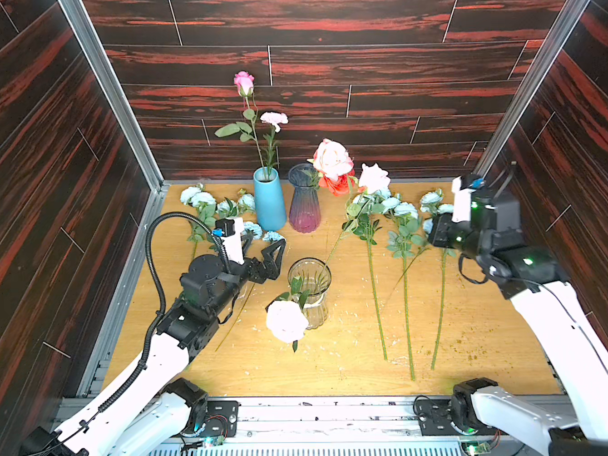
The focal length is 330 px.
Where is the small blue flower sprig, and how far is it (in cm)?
(209, 210), 109.3 cm
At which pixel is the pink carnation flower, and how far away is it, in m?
(277, 118), 0.904 m
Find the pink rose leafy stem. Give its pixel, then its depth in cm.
(329, 157), 67.2 cm
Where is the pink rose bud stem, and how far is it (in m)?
(244, 81), 0.861 m
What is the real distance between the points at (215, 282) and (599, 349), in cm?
53.8
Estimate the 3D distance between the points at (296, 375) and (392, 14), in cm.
90.8
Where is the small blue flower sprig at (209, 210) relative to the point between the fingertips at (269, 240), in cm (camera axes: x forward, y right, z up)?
34.7, -23.1, 7.1
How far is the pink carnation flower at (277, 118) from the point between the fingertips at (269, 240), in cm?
35.4
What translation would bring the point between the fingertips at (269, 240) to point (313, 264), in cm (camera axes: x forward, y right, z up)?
3.5, 9.9, -5.9
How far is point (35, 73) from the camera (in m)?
0.696
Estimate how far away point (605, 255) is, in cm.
72.8
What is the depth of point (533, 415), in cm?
51.8
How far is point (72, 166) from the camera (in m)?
0.804
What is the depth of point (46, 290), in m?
0.730
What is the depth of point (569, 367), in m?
0.422
